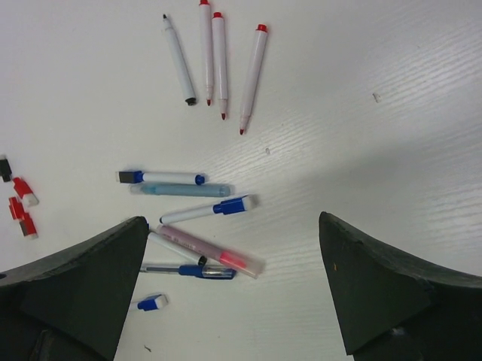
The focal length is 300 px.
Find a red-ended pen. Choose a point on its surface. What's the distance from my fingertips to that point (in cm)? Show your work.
Where the fingertips would meet: at (232, 221), depth: about 14.9 cm
Red-ended pen: at (261, 31), depth: about 23.2 cm
Forward = object depth - fingertip depth = 23.2 - 14.9 = 8.3 cm
Right of the fingertips: about 2.0 cm
Down from the fingertips: about -13.8 cm
Straight-line distance = sqrt(forward^2 + right^2 + down^2) = sqrt(8.3^2 + 2.0^2 + (-13.8)^2) = 16.2 cm
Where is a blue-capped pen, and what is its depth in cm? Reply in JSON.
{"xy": [208, 272], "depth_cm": 29.0}
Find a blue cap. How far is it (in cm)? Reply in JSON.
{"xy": [231, 206], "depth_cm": 26.2}
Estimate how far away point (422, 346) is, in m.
0.07
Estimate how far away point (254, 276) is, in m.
0.27
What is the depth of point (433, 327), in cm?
6.2
